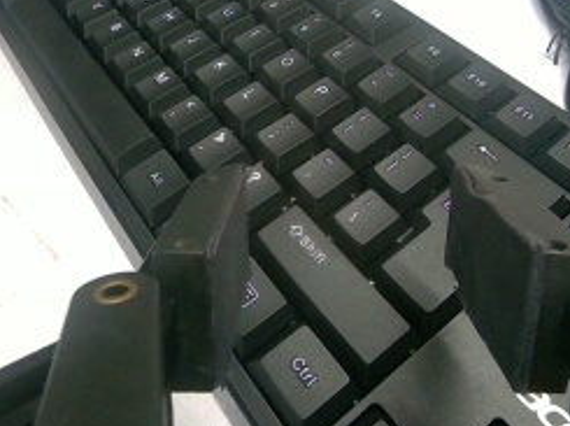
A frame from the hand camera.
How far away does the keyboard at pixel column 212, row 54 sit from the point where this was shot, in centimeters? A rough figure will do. 18 centimeters
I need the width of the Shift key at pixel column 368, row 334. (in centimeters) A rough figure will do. 2 centimeters
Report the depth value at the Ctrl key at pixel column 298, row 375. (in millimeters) 116 millimeters
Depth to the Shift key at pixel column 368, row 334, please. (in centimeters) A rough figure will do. 12 centimeters
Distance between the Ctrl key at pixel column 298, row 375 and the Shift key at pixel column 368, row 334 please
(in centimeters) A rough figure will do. 2 centimeters
